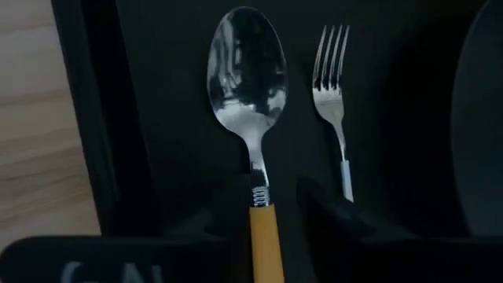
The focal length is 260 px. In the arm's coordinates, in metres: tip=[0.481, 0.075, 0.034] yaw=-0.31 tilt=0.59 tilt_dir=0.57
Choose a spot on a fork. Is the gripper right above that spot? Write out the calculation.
Fork: at (334, 86)
Where the gripper would land: (258, 185)
Gap right in the picture: about 0.053 m
Gap up in the picture: about 0.059 m
Picture right, in the arm's axes = (cos(yaw), sin(yaw)) = (cos(-0.31), sin(-0.31)) = (0.952, -0.305)
Picture up, in the arm's axes = (-sin(yaw), cos(yaw)) = (0.305, 0.952)
Move = gap right * picture right + gap up * picture up = 0.053 * (0.952, -0.305) + 0.059 * (0.305, 0.952) = (0.068, 0.040) m
Goal = tip + move = (0.481, 0.075) + (0.068, 0.040) = (0.549, 0.115) m
Distance to move = sqrt(0.068^2 + 0.040^2) = 0.079 m
Lined up (within 0.02 m)? 0.079 >= 0.02, so no
